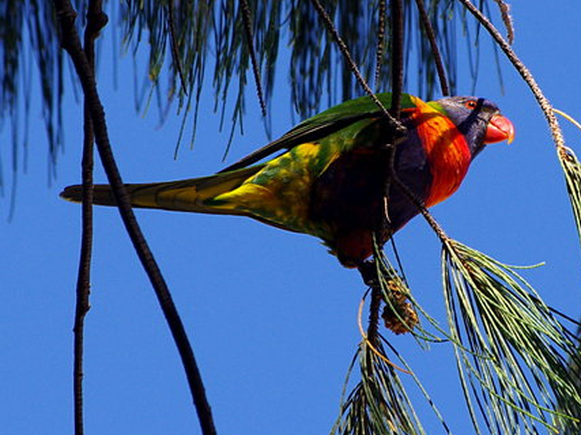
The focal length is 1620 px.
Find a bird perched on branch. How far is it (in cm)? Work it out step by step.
Pixel: (339, 170)
Edge pixels: (61, 195), (510, 137)
Size in pixels = √((510 - 61)² + (195 - 137)²) = 453 px
Real size ≈ 27.0 cm
Depth = focal length × real size / size in pixels = 1620 × 27.0 / 453 = 96.6 cm
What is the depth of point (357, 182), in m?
0.931
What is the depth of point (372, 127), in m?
0.943
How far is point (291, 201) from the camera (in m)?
0.977
